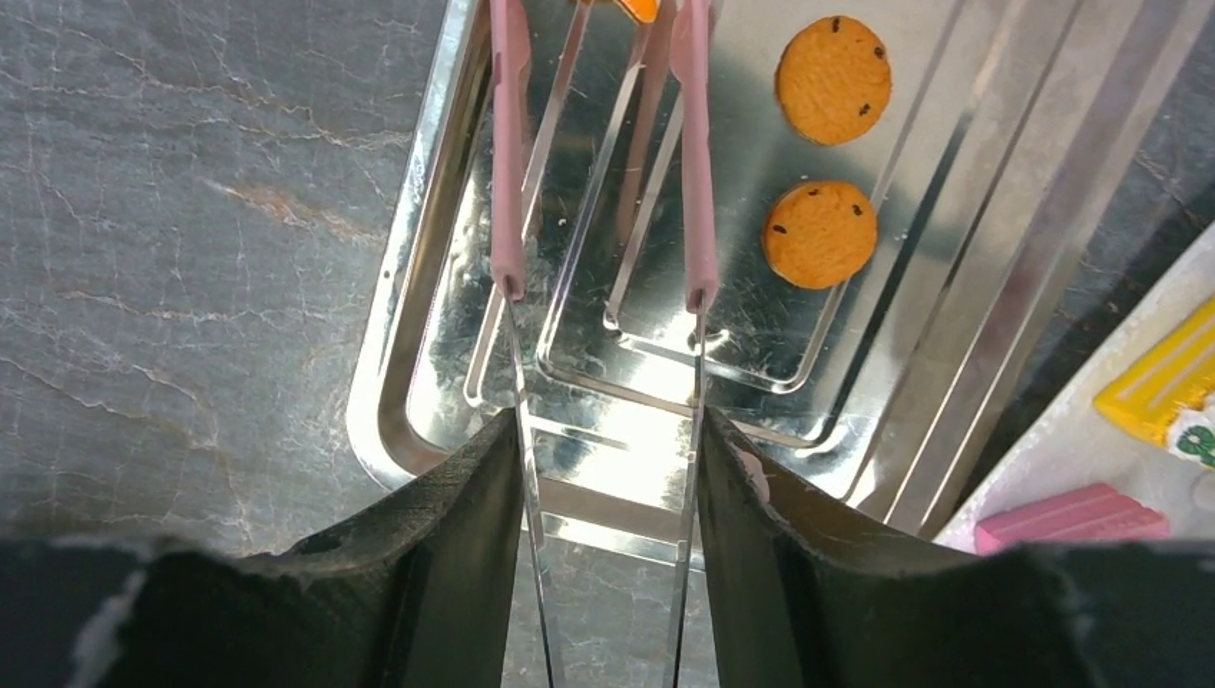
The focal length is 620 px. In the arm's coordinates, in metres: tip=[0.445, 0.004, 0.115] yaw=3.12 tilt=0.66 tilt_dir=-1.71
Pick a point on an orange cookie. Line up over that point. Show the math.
Orange cookie: at (833, 72)
Spot straight below the gripper: (588, 335)
Error right in the image ≈ 0.090 m
Error up in the image ≈ 0.098 m
Image right, in the arm's axes = (cos(yaw), sin(yaw)) = (cos(3.12), sin(3.12)) = (-1.000, 0.022)
Image up, in the arm's axes = (-sin(yaw), cos(yaw)) = (-0.022, -1.000)
Move = error right × image right + error up × image up = 0.090 × (-1.000, 0.022) + 0.098 × (-0.022, -1.000) = (-0.092, -0.096) m
New position = tip + move = (0.445, 0.004) + (-0.092, -0.096) = (0.353, -0.092) m
Distance to move = √((-0.092)² + (-0.096)²) = 0.133 m
Lined up before the move (within 0.02 m)? 0.133 ≥ 0.02, so no
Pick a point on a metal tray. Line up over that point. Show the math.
Metal tray: at (863, 371)
Spot straight below the gripper: (588, 335)
Error right in the image ≈ 0.117 m
Error up in the image ≈ -0.018 m
Image right, in the arm's axes = (cos(yaw), sin(yaw)) = (cos(3.12), sin(3.12)) = (-1.000, 0.022)
Image up, in the arm's axes = (-sin(yaw), cos(yaw)) = (-0.022, -1.000)
Move = error right × image right + error up × image up = 0.117 × (-1.000, 0.022) + (-0.018) × (-0.022, -1.000) = (-0.117, 0.021) m
New position = tip + move = (0.445, 0.004) + (-0.117, 0.021) = (0.328, 0.025) m
Distance to move = √((-0.117)² + 0.021²) = 0.119 m
Lined up before the move (within 0.02 m)? 0.119 ≥ 0.02, so no
